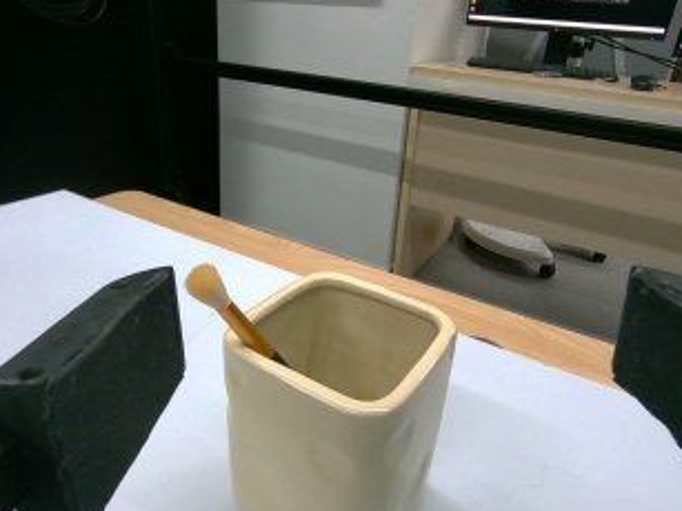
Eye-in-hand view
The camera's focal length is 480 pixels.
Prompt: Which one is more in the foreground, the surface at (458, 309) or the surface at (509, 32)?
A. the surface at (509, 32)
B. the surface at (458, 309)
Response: B

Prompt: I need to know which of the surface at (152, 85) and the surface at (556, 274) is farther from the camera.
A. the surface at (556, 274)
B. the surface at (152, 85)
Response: A

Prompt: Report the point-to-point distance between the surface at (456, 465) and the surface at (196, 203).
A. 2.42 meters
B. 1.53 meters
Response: B

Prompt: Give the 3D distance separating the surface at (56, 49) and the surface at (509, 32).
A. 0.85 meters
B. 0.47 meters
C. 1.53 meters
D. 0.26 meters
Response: C

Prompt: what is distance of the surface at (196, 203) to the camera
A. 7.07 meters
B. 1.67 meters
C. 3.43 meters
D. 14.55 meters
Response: B

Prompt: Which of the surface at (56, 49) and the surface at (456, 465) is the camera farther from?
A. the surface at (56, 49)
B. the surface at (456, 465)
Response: A

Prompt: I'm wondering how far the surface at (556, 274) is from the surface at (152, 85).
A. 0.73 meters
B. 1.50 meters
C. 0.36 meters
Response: B

